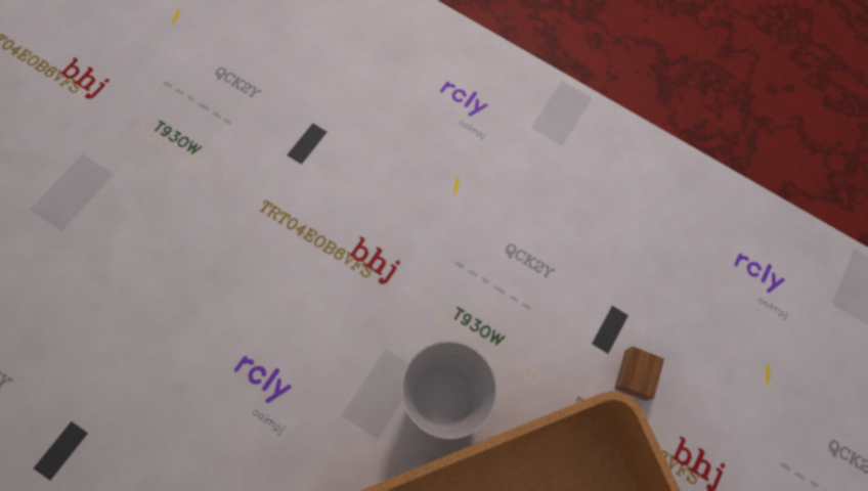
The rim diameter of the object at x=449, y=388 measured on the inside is 83 millimetres.
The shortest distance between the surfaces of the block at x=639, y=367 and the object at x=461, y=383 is 142 millimetres.
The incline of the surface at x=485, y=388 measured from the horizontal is 77°.
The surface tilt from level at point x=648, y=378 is 0°.
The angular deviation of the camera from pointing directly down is 20°.
